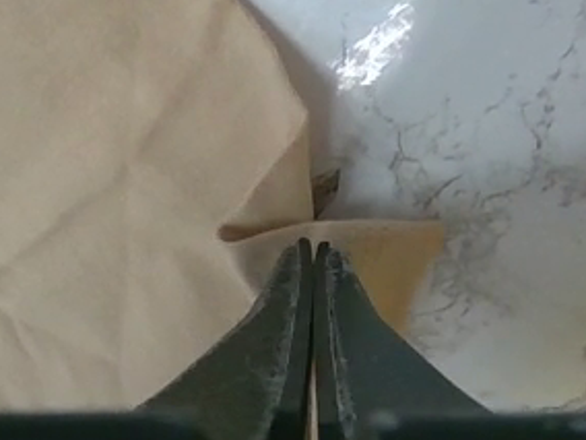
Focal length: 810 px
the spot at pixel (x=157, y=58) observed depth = 16.0 cm
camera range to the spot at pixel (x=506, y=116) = 14.3 cm
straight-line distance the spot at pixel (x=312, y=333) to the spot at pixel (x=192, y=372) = 2.0 cm
